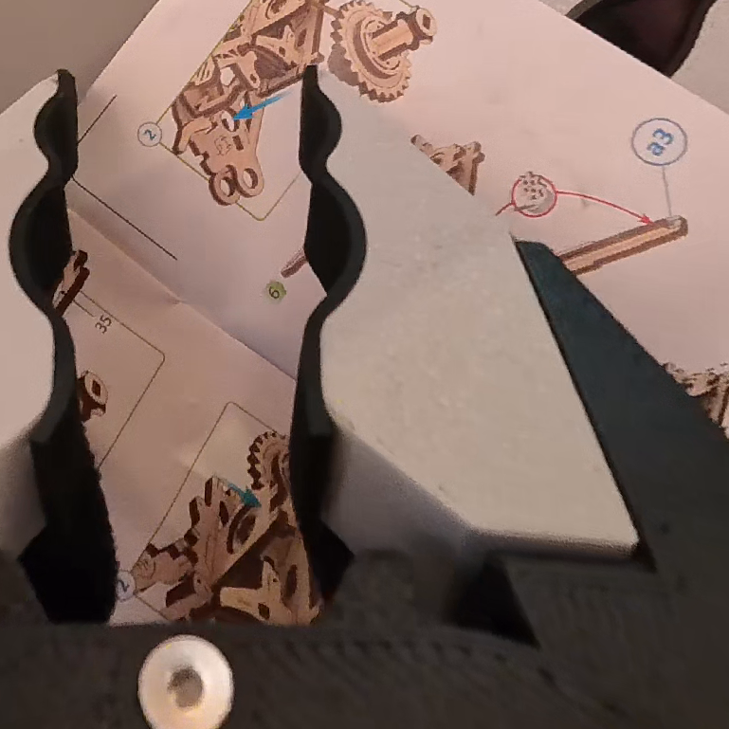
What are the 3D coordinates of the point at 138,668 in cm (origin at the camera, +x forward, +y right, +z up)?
(5.5, -1.6, -1.9)

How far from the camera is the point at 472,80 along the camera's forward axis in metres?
0.136

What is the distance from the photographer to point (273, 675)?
0.186 ft

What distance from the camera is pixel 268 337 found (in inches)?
6.11

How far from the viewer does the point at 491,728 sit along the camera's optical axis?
58mm

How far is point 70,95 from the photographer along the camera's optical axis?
11.4 centimetres

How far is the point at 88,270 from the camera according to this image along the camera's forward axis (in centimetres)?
14.3

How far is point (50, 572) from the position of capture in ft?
0.462

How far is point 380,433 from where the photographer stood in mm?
76

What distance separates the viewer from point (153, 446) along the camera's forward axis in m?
0.151
